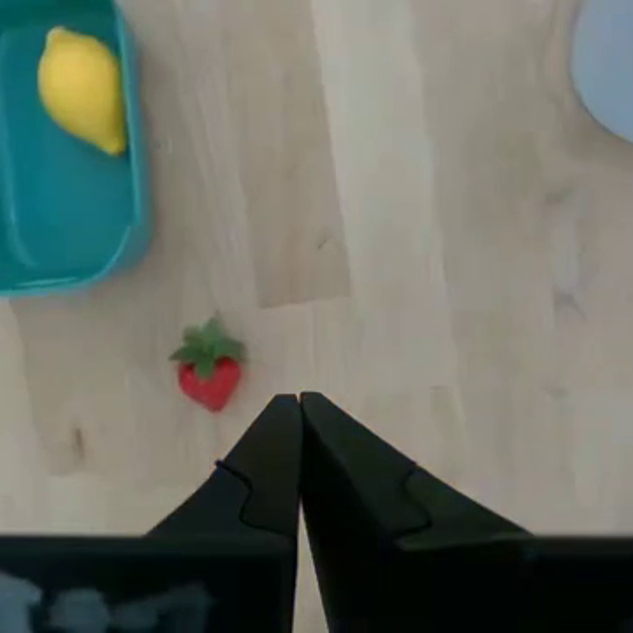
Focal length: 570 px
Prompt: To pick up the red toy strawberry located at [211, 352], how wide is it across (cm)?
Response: Approx. 3.3cm

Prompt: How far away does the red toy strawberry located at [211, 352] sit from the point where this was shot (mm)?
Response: Approx. 284mm

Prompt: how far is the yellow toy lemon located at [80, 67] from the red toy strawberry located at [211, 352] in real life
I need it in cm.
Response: Approx. 14.7cm

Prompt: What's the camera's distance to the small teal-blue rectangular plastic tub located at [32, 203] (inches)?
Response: Approx. 12.2in

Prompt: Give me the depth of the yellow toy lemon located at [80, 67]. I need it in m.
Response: Approx. 0.259m

